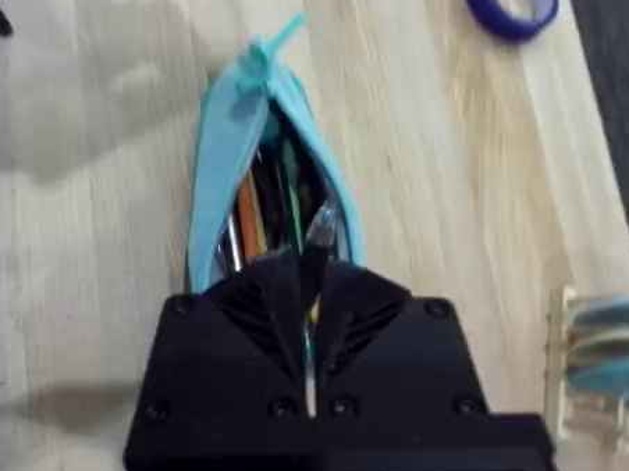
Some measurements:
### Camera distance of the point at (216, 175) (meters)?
0.322

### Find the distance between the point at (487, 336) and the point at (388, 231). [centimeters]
12.5

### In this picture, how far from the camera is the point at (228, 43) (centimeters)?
40.7

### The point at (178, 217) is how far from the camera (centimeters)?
36.6

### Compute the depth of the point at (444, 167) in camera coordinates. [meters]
0.455

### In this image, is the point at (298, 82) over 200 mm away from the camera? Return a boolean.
true

